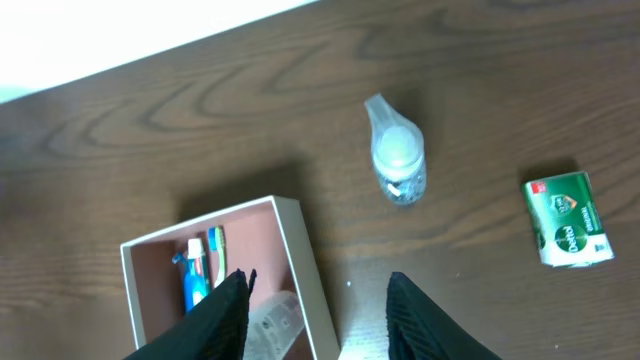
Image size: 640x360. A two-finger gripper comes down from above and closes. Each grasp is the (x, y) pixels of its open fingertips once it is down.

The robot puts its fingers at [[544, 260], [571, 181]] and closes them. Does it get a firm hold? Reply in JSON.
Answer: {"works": false, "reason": "too_narrow"}

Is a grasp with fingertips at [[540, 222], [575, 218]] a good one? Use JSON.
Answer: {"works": false, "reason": "too_narrow"}

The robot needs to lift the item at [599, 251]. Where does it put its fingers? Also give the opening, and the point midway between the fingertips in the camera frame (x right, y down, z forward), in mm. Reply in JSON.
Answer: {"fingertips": [[513, 230], [605, 211]], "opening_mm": 89, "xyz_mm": [253, 45, 337]}

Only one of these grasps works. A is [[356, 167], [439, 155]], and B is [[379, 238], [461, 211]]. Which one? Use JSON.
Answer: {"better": "A", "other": "misses"}

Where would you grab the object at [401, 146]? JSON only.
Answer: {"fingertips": [[357, 157], [433, 140]]}

